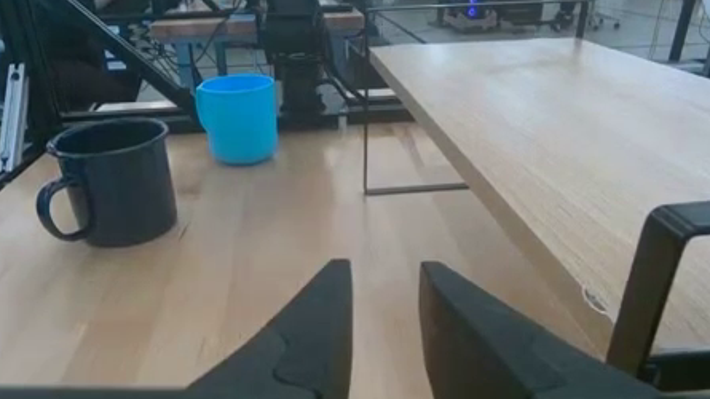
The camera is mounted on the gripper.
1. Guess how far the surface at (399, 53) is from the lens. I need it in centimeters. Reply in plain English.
The camera is 46.2 centimeters from the surface at (399, 53).
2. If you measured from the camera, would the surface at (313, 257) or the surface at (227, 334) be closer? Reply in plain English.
It looks like the surface at (227, 334) is nearer.
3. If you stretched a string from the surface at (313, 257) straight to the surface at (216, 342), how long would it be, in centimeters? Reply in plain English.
Roughly 12.2 centimeters in a straight line.
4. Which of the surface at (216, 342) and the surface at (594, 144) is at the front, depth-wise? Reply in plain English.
the surface at (594, 144)
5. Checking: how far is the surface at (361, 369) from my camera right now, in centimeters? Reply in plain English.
31.3 centimeters.
